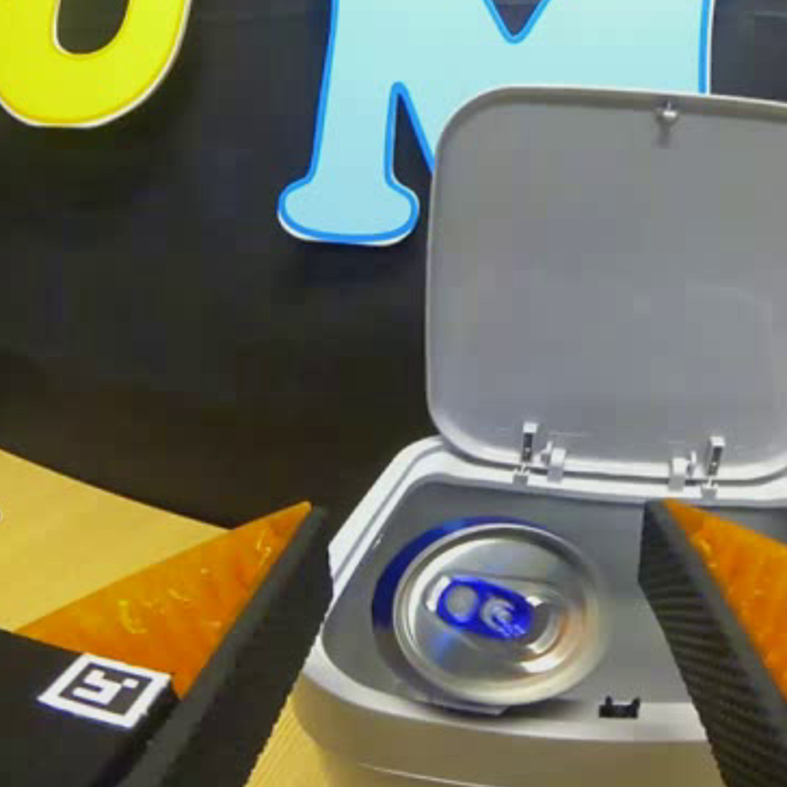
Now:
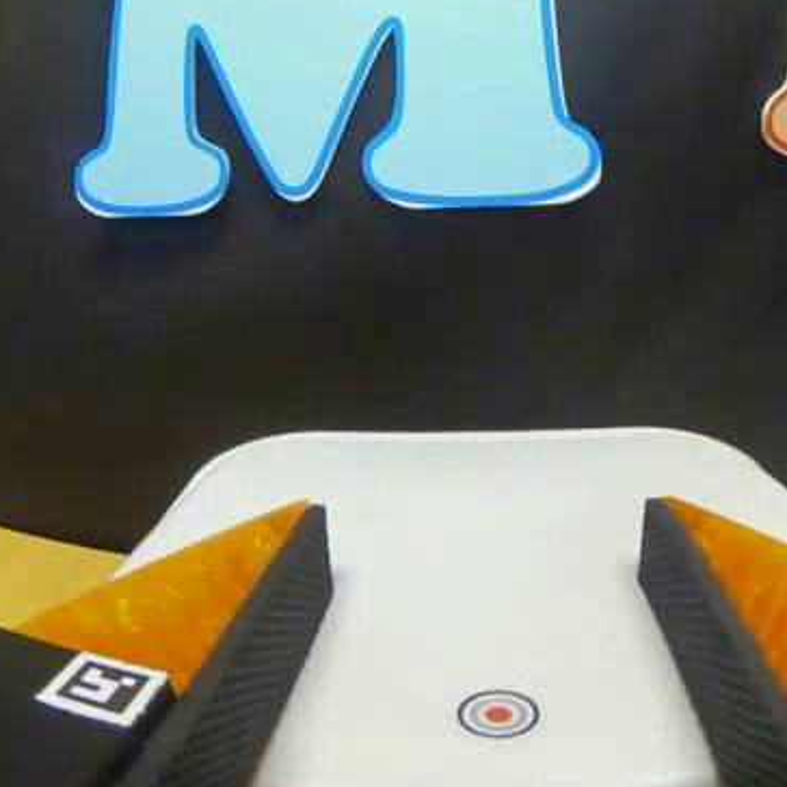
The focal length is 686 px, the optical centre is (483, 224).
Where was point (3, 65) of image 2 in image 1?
[213, 93]
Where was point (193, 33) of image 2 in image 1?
[396, 89]
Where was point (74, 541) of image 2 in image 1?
[209, 521]
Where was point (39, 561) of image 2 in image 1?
[170, 534]
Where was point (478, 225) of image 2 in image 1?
hidden
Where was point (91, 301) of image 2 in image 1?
[276, 310]
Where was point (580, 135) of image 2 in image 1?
hidden
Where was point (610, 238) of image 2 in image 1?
hidden
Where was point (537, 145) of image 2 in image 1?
hidden
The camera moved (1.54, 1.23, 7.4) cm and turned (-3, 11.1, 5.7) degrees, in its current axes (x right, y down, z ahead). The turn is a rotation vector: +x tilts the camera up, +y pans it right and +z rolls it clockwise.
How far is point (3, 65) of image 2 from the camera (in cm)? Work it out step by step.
Same point in image 1: (213, 93)
Lens distortion: too large to triangulate
Depth: about 39.6 cm
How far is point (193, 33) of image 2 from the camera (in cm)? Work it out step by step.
Same point in image 1: (396, 89)
Lens distortion: too large to triangulate
Depth: about 39.4 cm
